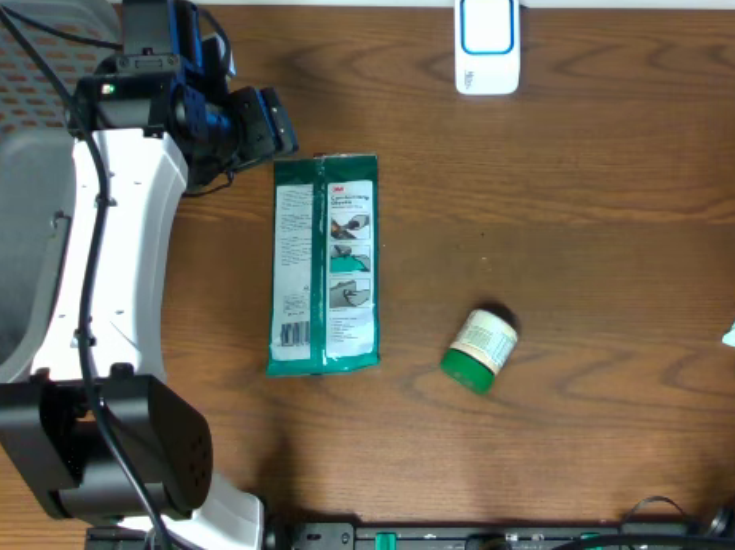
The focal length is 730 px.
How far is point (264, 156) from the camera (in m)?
0.693
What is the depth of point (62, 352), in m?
0.426
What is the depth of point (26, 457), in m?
0.424
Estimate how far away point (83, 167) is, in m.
0.487
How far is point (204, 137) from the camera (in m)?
0.568
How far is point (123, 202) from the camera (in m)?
0.473
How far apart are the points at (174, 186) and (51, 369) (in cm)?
15.5
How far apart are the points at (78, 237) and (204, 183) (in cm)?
27.2
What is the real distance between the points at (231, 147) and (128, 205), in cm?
20.3
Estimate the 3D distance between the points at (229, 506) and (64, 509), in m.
0.184
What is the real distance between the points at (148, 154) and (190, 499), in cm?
22.9
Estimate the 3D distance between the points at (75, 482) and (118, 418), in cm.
6.8
